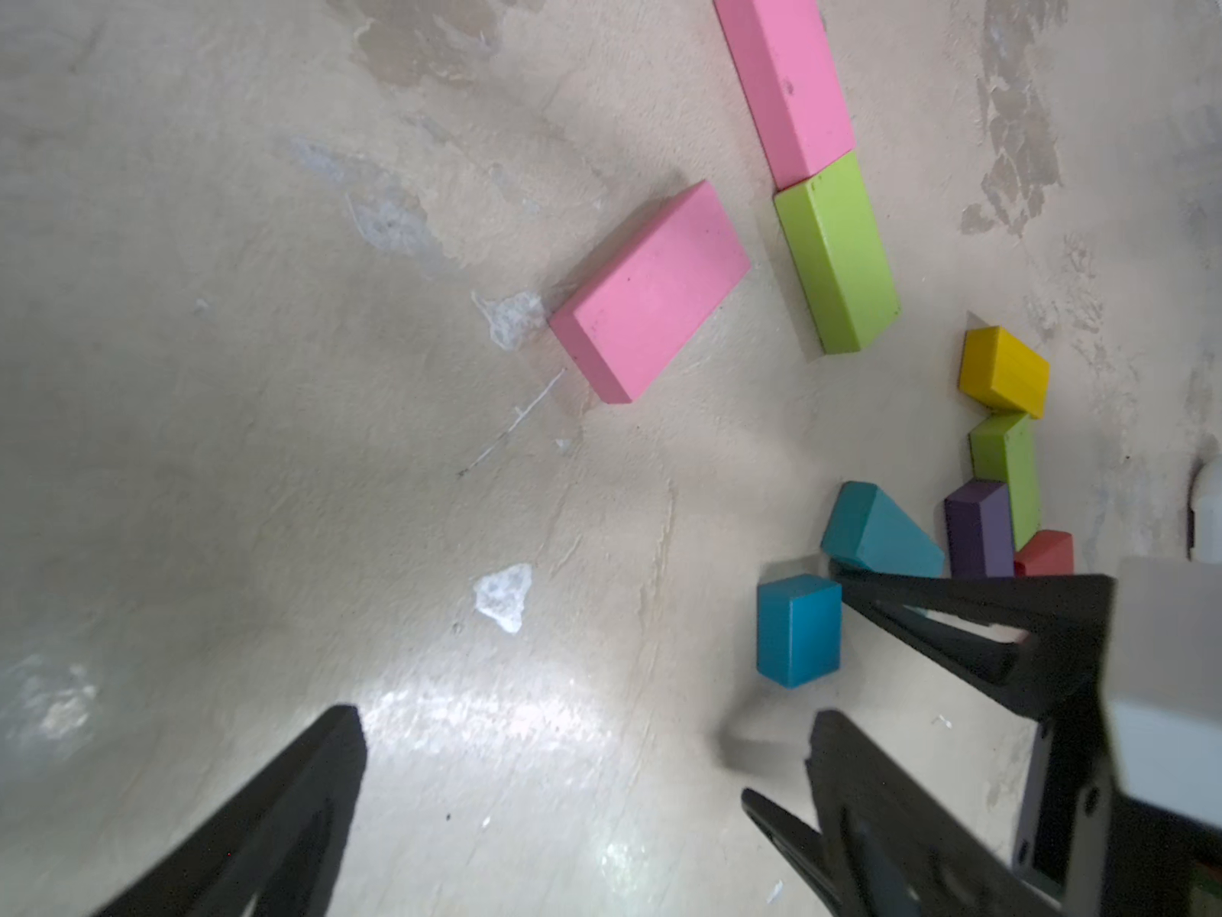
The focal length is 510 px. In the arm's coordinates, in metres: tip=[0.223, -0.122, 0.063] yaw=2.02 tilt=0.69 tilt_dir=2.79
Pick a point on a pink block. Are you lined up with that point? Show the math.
Pink block: at (638, 310)
Where the gripper would land if it went straight down: (503, 649)
Gap right in the image ≈ 0.031 m
Gap up in the image ≈ 0.084 m
Image right, in the arm's axes = (cos(yaw), sin(yaw)) = (cos(2.02), sin(2.02)) = (-0.434, 0.901)
Image up, in the arm's axes = (-sin(yaw), cos(yaw)) = (-0.901, -0.434)
Move = gap right × image right + gap up × image up = 0.031 × (-0.434, 0.901) + 0.084 × (-0.901, -0.434) = (-0.089, -0.009) m
New position = tip + move = (0.223, -0.122) + (-0.089, -0.009) = (0.134, -0.131) m
Distance to move = √((-0.089)² + (-0.009)²) = 0.089 m
Lined up (within 0.02 m)? 0.089 ≥ 0.02, so no
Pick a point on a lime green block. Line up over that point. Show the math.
Lime green block: at (826, 215)
Where the gripper would land if it went straight down: (503, 649)
Gap right in the image ≈ 0.105 m
Gap up in the image ≈ 0.121 m
Image right, in the arm's axes = (cos(yaw), sin(yaw)) = (cos(2.02), sin(2.02)) = (-0.434, 0.901)
Image up, in the arm's axes = (-sin(yaw), cos(yaw)) = (-0.901, -0.434)
Move = gap right × image right + gap up × image up = 0.105 × (-0.434, 0.901) + 0.121 × (-0.901, -0.434) = (-0.155, 0.042) m
New position = tip + move = (0.223, -0.122) + (-0.155, 0.042) = (0.068, -0.080) m
Distance to move = √((-0.155)² + 0.042²) = 0.161 m
Lined up to begin with (within 0.02 m)? 0.161 ≥ 0.02, so no
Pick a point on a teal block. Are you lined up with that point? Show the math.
Teal block: at (872, 536)
Where the gripper would land if it went straight down: (503, 649)
Gap right in the image ≈ 0.139 m
Gap up in the image ≈ 0.017 m
Image right, in the arm's axes = (cos(yaw), sin(yaw)) = (cos(2.02), sin(2.02)) = (-0.434, 0.901)
Image up, in the arm's axes = (-sin(yaw), cos(yaw)) = (-0.901, -0.434)
Move = gap right × image right + gap up × image up = 0.139 × (-0.434, 0.901) + 0.017 × (-0.901, -0.434) = (-0.076, 0.118) m
New position = tip + move = (0.223, -0.122) + (-0.076, 0.118) = (0.147, -0.004) m
Distance to move = √((-0.076)² + 0.118²) = 0.140 m
Lined up (within 0.02 m)? 0.140 ≥ 0.02, so no
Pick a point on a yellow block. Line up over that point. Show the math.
Yellow block: at (1005, 374)
Where the gripper would land if it went straight down: (503, 649)
Gap right in the image ≈ 0.239 m
Gap up in the image ≈ 0.080 m
Image right, in the arm's axes = (cos(yaw), sin(yaw)) = (cos(2.02), sin(2.02)) = (-0.434, 0.901)
Image up, in the arm's axes = (-sin(yaw), cos(yaw)) = (-0.901, -0.434)
Move = gap right × image right + gap up × image up = 0.239 × (-0.434, 0.901) + 0.080 × (-0.901, -0.434) = (-0.176, 0.181) m
New position = tip + move = (0.223, -0.122) + (-0.176, 0.181) = (0.047, 0.059) m
Distance to move = √((-0.176)² + 0.181²) = 0.252 m
Lined up to begin with (within 0.02 m)? 0.252 ≥ 0.02, so no
